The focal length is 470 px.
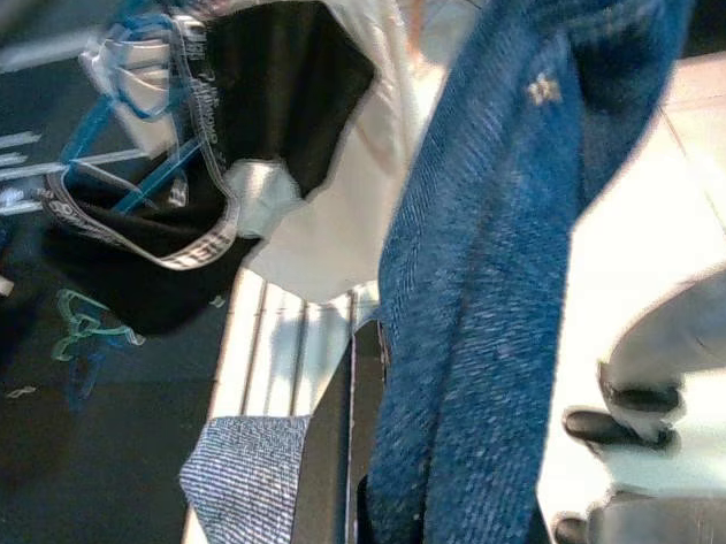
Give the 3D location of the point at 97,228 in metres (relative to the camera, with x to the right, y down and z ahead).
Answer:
(-0.237, -0.039, 0.418)

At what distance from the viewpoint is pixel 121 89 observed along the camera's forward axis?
468 mm

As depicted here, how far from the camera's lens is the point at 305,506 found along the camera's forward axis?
64 millimetres

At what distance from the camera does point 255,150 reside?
480 millimetres

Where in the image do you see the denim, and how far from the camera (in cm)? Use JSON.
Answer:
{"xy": [478, 296], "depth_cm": 6.8}

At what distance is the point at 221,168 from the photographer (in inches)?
18.27

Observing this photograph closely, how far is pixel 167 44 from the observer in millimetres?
413

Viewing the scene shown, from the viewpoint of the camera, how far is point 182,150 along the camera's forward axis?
0.47m

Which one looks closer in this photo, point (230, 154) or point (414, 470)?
point (414, 470)

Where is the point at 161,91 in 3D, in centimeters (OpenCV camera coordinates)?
(-19.6, -17.6, 45.6)

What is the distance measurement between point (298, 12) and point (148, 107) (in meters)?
0.18

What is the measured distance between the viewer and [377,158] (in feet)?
1.98

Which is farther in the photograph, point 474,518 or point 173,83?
point 173,83

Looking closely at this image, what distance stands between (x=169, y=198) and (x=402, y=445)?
1.516 feet

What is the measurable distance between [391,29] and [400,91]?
0.229 feet

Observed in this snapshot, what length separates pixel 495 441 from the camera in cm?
6.2
